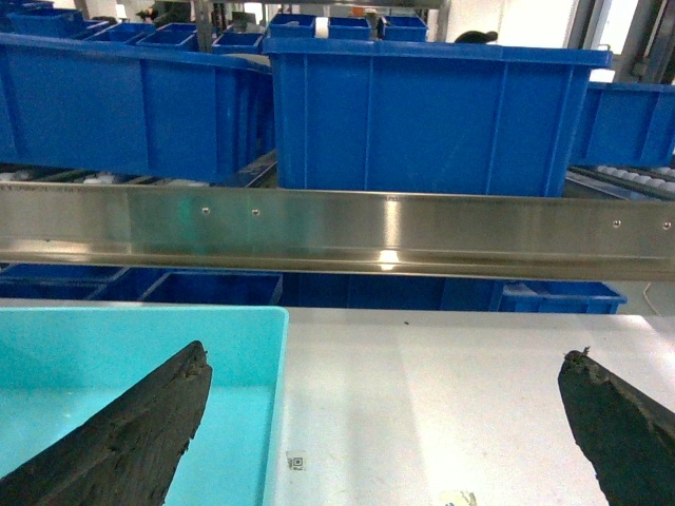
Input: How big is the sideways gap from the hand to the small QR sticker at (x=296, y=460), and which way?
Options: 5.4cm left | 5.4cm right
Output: 5.4cm left
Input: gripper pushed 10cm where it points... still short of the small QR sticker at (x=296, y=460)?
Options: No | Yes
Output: Yes
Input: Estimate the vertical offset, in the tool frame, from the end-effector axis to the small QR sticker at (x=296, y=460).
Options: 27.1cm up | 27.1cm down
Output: 27.1cm down
